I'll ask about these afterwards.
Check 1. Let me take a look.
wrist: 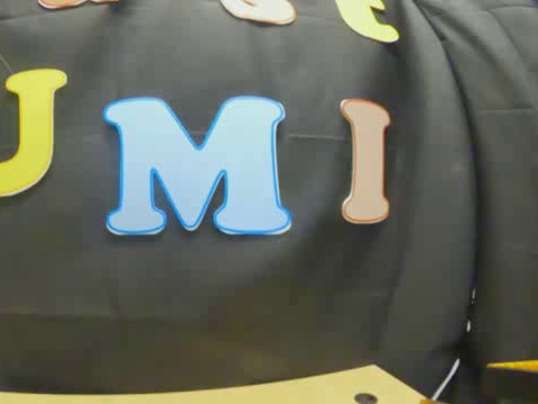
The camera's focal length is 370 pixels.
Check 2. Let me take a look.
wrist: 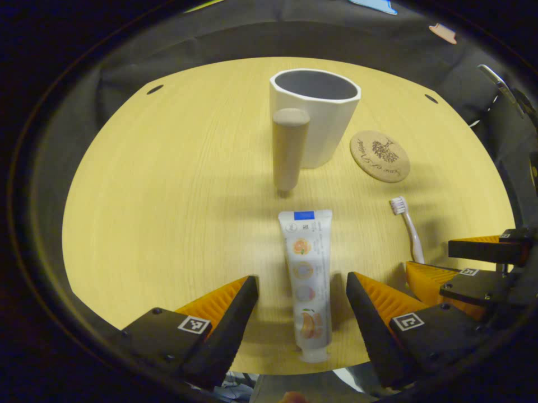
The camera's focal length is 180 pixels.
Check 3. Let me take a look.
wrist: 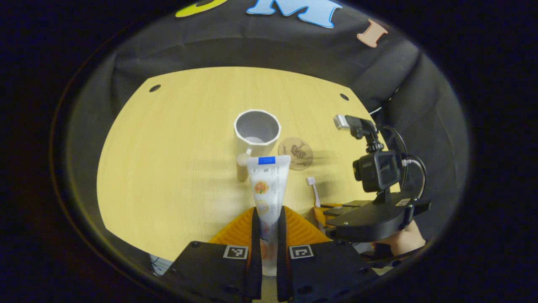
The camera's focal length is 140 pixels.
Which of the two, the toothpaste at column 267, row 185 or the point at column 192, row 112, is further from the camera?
point at column 192, row 112
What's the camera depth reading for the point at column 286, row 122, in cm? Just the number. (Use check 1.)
91.1
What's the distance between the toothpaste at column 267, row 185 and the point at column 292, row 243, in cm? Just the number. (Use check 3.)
6.0
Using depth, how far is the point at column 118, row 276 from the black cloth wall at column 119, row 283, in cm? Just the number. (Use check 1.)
1.8
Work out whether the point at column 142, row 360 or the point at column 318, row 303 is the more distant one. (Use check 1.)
point at column 318, row 303
